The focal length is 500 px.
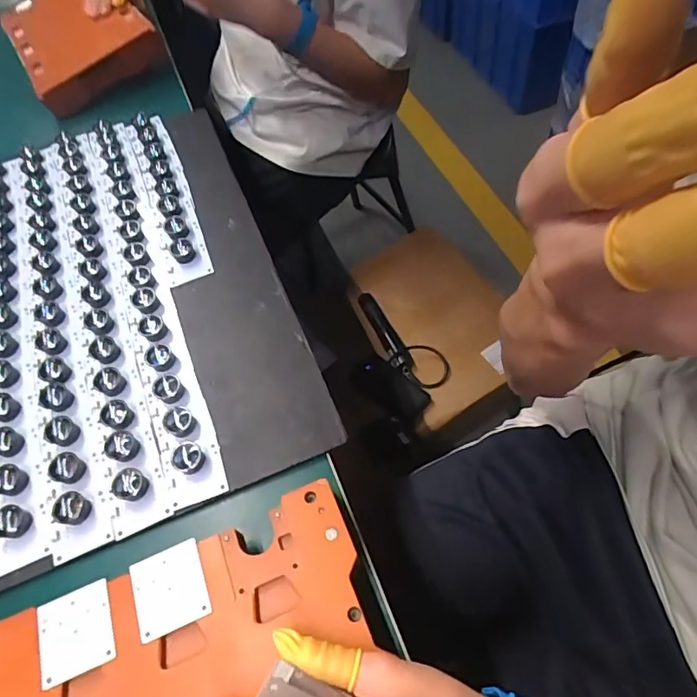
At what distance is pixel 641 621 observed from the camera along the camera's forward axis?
0.44m

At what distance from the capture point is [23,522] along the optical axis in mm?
372

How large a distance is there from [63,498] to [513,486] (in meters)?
0.38

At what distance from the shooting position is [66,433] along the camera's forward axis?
40.2cm

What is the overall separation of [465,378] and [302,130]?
55.0 centimetres

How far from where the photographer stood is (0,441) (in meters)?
0.40

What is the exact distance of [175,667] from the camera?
0.973 feet

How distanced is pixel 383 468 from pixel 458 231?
1077 mm

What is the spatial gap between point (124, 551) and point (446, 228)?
149.8cm

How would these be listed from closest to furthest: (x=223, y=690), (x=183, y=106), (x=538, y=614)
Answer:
(x=223, y=690) → (x=538, y=614) → (x=183, y=106)

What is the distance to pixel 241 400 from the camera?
0.42 m

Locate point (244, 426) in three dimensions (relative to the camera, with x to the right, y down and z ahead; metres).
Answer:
(-0.083, 0.063, 0.402)

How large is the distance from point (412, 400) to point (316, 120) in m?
0.53

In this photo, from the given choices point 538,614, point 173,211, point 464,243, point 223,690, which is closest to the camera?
point 223,690

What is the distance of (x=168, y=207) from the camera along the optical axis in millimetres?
519

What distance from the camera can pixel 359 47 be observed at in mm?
660

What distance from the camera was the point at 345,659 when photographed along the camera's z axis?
26.8cm

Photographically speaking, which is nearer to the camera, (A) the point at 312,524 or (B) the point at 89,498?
(A) the point at 312,524

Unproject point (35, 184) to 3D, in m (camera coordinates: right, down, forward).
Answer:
(-0.342, -0.180, 0.553)

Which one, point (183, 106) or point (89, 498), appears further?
point (183, 106)

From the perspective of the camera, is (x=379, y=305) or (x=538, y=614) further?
(x=379, y=305)

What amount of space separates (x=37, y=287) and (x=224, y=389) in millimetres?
217

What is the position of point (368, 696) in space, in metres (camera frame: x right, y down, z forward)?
(0.010, 0.175, 0.252)
